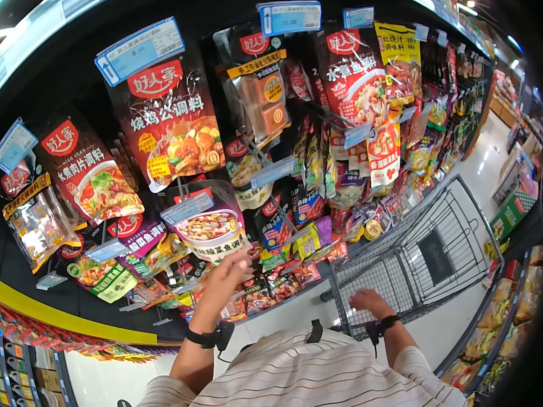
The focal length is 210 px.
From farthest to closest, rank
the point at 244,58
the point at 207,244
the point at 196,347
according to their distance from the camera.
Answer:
the point at 207,244 → the point at 196,347 → the point at 244,58

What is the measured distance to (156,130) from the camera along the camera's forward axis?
297mm

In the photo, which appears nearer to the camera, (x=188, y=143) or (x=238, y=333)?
(x=188, y=143)

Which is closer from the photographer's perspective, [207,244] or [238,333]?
[207,244]

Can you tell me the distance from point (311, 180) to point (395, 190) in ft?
3.426

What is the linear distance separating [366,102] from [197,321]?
0.580 meters

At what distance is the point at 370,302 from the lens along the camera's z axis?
0.513 meters

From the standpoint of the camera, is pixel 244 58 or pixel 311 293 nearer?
pixel 244 58

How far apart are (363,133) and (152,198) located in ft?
1.612

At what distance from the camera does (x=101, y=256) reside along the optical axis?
27.5 cm

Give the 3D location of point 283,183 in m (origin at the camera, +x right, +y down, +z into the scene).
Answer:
(0.044, -0.071, 0.746)

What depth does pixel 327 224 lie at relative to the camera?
3.234 ft

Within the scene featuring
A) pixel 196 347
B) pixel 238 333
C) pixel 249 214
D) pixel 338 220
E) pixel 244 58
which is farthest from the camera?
pixel 238 333

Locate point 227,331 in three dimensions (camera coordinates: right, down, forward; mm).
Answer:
(-83, 270, 373)

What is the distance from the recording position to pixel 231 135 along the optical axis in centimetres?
48.5

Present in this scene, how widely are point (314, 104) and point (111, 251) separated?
0.553 m

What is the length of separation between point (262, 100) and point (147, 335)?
0.897m

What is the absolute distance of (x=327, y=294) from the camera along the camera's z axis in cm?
124.6

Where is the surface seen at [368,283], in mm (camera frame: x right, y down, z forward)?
(533, 418, 971)

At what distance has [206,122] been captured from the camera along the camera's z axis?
12.72 inches

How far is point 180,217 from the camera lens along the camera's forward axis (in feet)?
1.049

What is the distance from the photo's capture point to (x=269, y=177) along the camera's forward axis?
0.357 meters

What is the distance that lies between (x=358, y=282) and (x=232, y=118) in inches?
38.88
